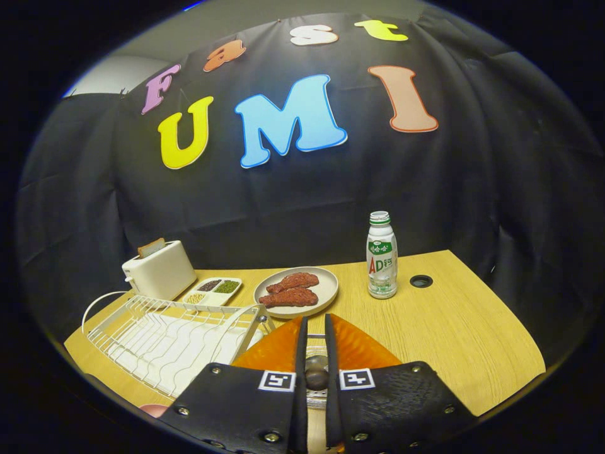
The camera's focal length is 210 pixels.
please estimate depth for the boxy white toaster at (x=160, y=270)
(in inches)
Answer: 17.8 inches
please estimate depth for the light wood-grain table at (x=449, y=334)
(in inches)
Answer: 9.8 inches
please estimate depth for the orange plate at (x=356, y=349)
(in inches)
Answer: 3.6 inches
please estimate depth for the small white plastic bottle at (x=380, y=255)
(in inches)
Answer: 14.2 inches
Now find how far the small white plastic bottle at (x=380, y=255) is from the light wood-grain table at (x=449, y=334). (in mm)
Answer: 209 millimeters
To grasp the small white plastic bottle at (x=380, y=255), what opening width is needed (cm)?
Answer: 5.8 centimeters
